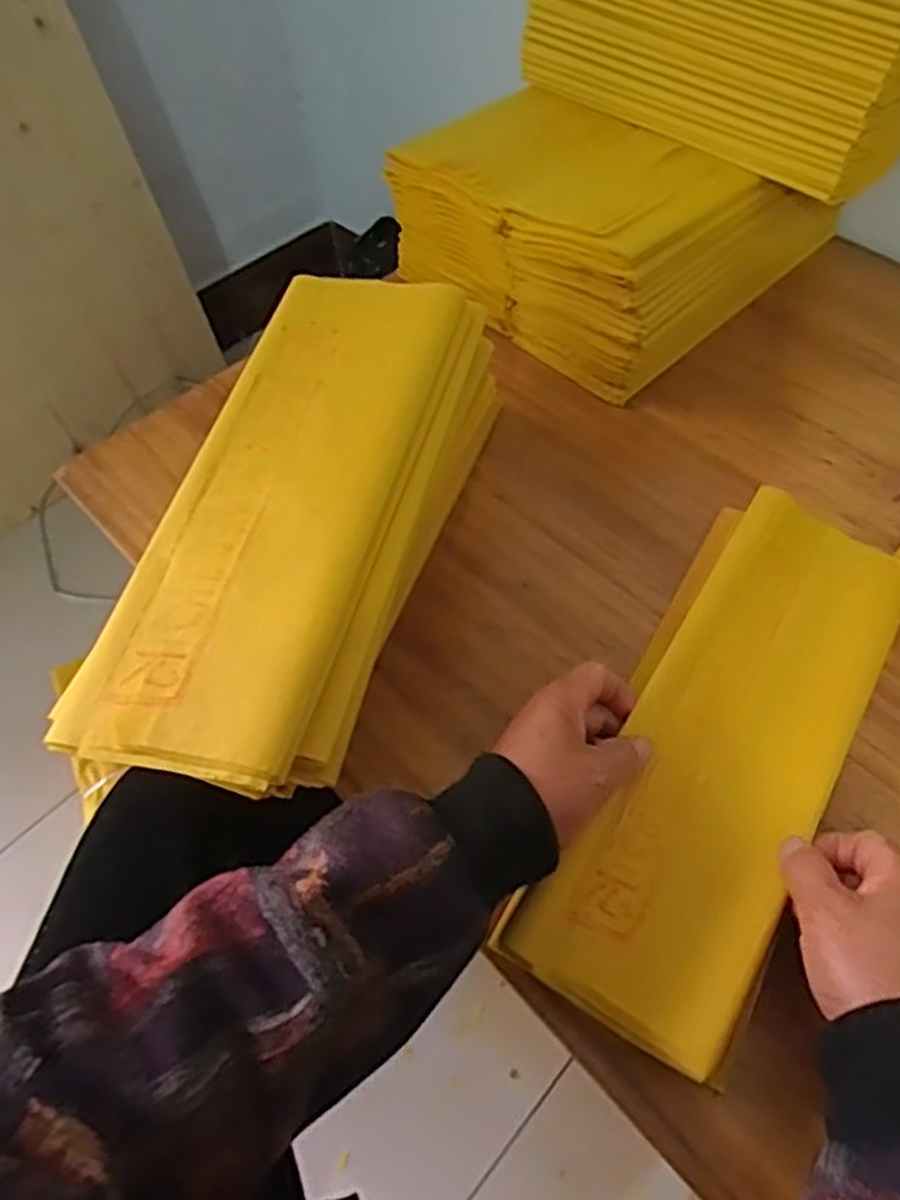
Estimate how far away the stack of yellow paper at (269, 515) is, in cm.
48.0
